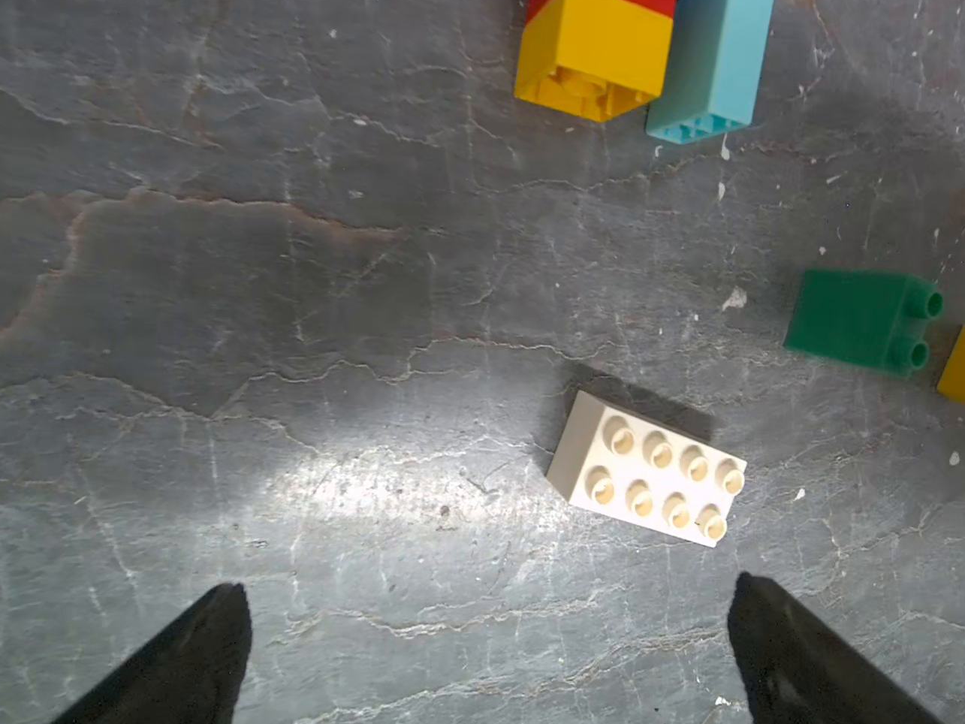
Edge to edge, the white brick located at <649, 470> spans 3 centimetres.
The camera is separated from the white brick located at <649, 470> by 17 centimetres.
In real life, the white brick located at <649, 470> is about 7 centimetres long.
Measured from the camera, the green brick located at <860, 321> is 18 centimetres away.
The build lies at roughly 13 centimetres from the camera.
